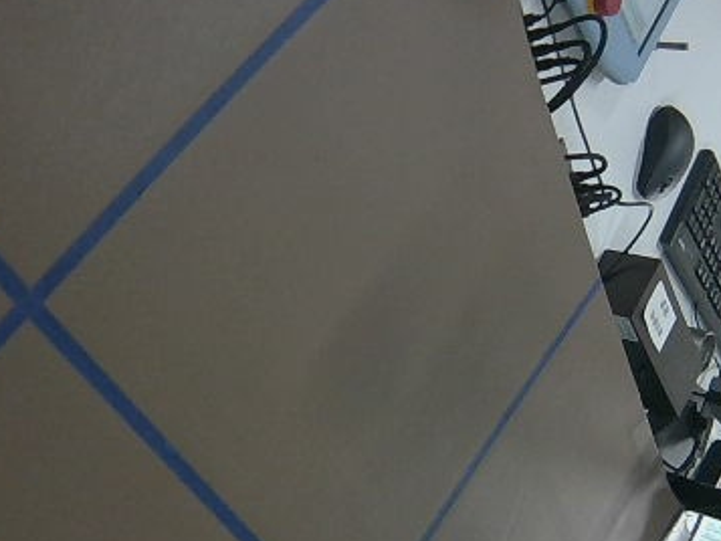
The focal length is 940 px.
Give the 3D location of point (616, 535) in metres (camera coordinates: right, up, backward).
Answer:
(0.279, -0.289, -1.005)

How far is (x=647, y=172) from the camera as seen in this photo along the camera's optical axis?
1082 mm

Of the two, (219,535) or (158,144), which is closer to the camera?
(158,144)

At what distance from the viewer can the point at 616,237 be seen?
1.073 meters

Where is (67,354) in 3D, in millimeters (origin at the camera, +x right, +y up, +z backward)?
(-149, -43, -475)

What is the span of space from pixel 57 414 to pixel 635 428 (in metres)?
0.683

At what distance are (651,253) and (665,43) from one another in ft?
0.816

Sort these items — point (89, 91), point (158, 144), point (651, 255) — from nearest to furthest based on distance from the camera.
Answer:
point (89, 91) → point (158, 144) → point (651, 255)

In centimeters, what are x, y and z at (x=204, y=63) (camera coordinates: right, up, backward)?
(-8.2, 10.9, -50.3)

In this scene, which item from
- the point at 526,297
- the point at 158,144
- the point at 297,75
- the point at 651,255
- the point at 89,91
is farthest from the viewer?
the point at 651,255

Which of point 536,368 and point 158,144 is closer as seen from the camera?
point 158,144

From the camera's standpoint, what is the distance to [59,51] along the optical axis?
1.455 feet

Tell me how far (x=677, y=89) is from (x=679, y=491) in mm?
527

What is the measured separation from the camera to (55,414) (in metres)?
0.475

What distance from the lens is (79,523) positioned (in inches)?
19.60

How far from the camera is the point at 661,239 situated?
1159 mm

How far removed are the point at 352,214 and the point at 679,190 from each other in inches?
27.51

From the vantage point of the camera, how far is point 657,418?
1157 mm

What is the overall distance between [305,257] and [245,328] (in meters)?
0.060

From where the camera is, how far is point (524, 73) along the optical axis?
0.711 meters

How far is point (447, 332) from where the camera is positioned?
27.81 inches

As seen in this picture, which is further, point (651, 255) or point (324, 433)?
point (651, 255)

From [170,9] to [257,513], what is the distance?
12.25 inches
